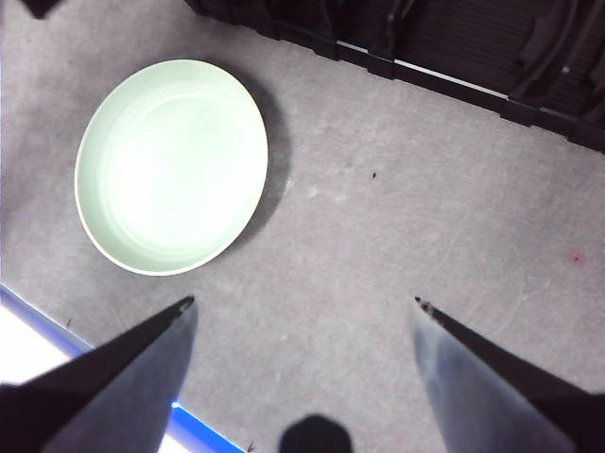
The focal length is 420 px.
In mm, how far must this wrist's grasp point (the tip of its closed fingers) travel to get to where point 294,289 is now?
232

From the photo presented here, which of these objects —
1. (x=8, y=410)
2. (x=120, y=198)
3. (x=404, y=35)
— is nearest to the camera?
(x=8, y=410)

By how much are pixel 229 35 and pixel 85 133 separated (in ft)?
0.55

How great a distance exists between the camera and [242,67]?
1.344ft

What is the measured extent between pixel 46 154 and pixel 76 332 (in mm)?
196

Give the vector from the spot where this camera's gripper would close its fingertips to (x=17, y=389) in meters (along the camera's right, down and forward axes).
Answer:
(-0.041, -0.003, -0.074)

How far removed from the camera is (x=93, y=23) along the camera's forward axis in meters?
0.47

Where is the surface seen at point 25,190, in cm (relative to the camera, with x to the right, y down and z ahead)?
(-31.0, -3.8, 46.5)

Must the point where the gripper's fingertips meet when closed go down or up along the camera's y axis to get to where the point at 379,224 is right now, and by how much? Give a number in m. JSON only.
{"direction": "up", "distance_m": 0.027}

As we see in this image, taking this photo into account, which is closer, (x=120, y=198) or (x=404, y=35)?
(x=404, y=35)

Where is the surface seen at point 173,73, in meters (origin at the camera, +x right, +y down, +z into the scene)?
(-0.129, -0.144, 0.406)

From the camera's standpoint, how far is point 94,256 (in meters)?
0.43

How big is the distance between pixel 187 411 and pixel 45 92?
0.38 metres

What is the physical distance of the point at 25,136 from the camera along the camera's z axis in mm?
476

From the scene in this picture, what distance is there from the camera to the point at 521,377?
87mm

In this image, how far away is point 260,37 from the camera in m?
0.41

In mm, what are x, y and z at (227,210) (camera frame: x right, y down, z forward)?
(-76, -13, 392)

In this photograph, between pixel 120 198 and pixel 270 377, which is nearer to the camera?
pixel 270 377

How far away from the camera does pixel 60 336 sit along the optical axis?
0.43 m

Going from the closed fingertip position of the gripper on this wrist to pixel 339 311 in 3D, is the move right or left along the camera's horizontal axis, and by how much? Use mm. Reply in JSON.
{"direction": "right", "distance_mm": 25}

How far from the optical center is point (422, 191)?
34.4 centimetres

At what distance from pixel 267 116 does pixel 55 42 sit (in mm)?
283

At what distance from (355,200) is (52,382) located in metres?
0.30

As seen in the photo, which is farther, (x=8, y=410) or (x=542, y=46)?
(x=542, y=46)

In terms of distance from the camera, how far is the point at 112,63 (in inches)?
17.91

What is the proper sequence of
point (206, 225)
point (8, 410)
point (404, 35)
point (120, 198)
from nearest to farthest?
point (8, 410), point (404, 35), point (206, 225), point (120, 198)

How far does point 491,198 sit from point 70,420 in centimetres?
31.8
